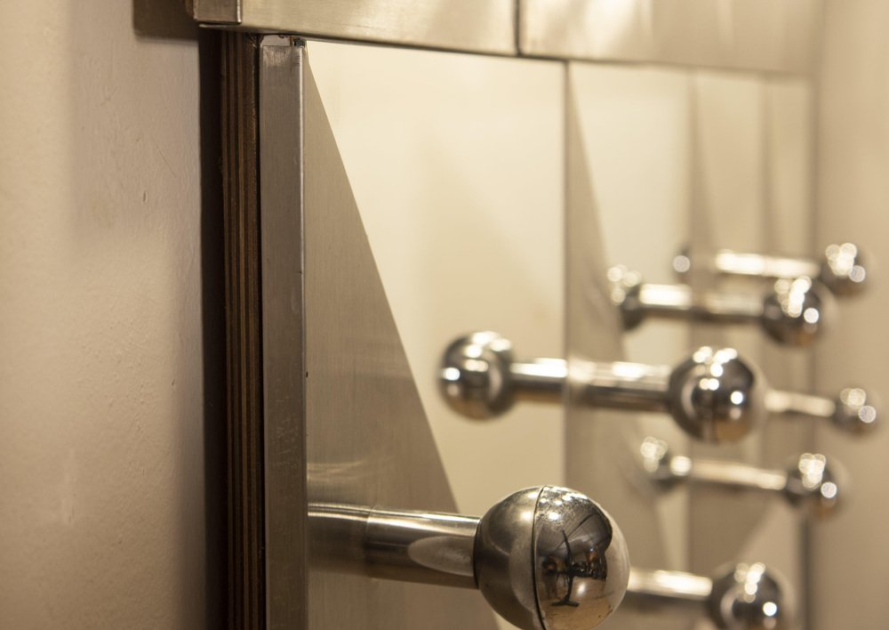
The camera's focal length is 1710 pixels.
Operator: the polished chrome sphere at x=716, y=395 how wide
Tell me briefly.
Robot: Around 0.050 m, I'd say.
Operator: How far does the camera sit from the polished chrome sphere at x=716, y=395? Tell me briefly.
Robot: About 0.826 m.
